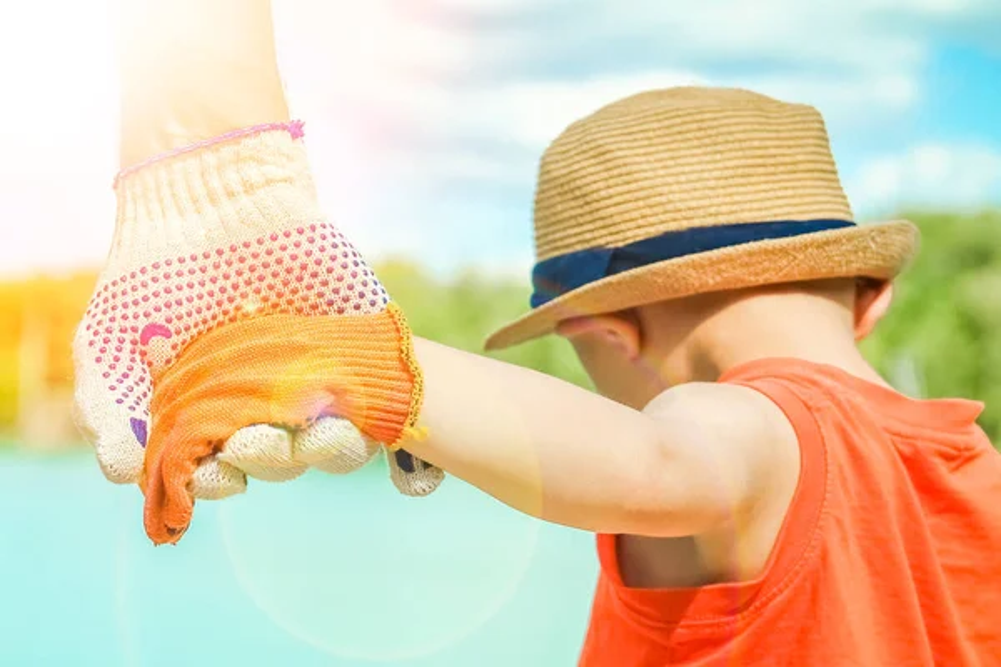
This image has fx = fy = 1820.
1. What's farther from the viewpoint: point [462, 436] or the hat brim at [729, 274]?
The hat brim at [729, 274]
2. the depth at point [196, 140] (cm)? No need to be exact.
78 cm
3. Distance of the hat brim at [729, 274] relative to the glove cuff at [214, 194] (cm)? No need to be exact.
35 cm
